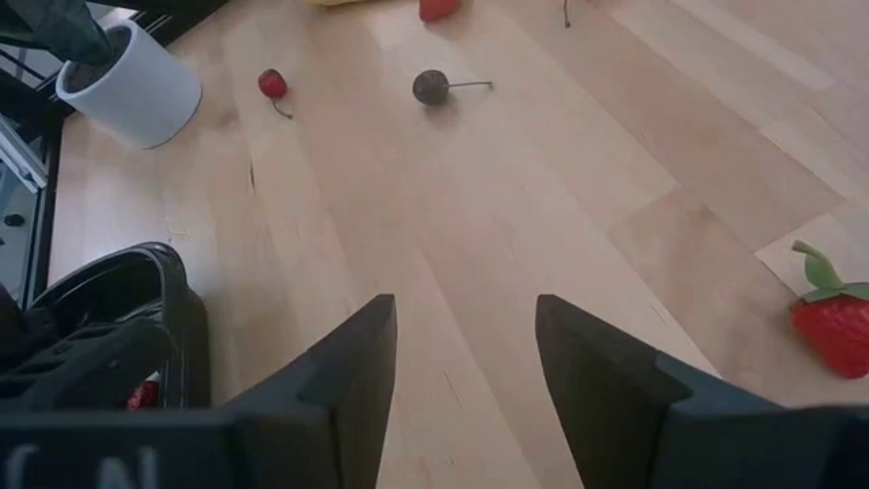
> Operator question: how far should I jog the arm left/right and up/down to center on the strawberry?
right 5.6 inches, then down 1.2 inches
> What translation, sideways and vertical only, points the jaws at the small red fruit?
left 5.9 inches, then up 2.1 inches
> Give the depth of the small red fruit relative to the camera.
15.1 inches
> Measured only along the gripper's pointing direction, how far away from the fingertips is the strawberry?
2.0 inches
